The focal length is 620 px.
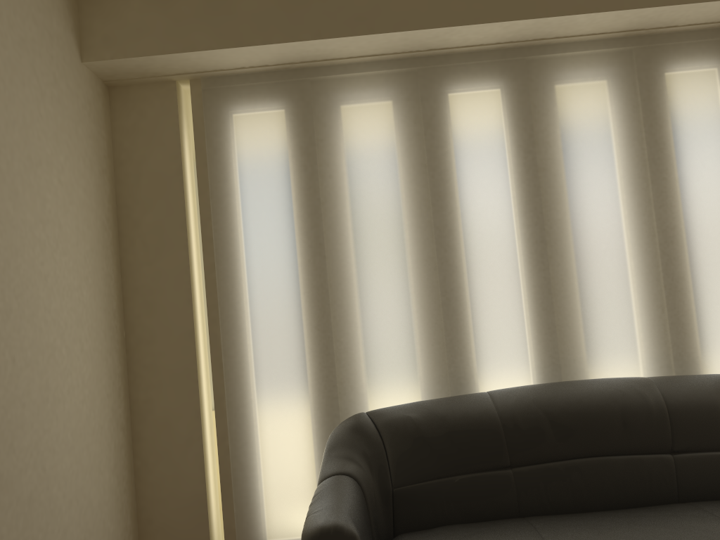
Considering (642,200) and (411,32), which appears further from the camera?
(642,200)

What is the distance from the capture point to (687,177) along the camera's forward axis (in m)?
3.11

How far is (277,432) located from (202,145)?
1.48 metres

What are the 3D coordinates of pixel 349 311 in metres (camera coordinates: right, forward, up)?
(-0.05, 3.09, -0.21)

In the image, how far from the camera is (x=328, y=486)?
8.02 feet

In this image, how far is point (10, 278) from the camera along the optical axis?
2161mm

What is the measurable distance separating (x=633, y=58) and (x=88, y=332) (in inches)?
115

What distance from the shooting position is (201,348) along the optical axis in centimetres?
321

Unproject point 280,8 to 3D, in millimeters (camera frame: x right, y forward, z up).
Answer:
(-372, 2904, 1220)

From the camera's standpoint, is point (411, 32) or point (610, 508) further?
point (411, 32)

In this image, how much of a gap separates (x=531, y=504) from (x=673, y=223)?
1.56 m

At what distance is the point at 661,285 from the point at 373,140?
1.60 metres

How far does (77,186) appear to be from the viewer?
2.74 metres

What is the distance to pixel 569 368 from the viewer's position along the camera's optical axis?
10.0 ft

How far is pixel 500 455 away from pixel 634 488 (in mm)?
558

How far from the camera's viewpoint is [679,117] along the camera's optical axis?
10.3ft

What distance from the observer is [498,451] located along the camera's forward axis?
261 centimetres

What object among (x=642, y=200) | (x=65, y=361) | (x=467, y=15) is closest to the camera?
(x=65, y=361)

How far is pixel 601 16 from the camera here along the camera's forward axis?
2925 mm

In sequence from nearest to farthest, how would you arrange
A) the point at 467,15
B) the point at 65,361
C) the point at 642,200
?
the point at 65,361 < the point at 467,15 < the point at 642,200

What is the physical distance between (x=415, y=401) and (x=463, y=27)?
70.5 inches

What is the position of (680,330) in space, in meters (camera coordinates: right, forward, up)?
(1.57, 3.06, -0.29)

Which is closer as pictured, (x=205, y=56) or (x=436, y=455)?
(x=436, y=455)
